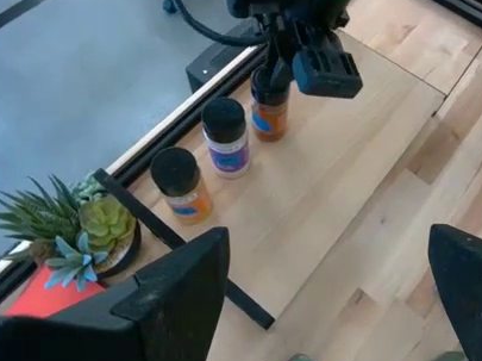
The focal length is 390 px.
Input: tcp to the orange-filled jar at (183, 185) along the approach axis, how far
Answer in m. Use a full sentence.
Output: Looking down the gripper's axis, the fingertips are behind the orange-filled jar at (183, 185) by 0.243 m.
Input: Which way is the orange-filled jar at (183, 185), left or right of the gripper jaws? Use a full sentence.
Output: In the photo, the orange-filled jar at (183, 185) is found to the left of the gripper.
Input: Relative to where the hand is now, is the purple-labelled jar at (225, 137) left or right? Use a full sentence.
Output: With the gripper as reference, the purple-labelled jar at (225, 137) sits to the left.
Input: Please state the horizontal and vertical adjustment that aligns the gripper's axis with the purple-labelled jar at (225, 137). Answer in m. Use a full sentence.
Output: To line the gripper up with the purple-labelled jar at (225, 137) in its own frame, it should move 0.078 m left and 0.042 m down.
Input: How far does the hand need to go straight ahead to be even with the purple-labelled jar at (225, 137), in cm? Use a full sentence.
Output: For the fingertips to be even with the purple-labelled jar at (225, 137), the arm must advance 28.7 cm.
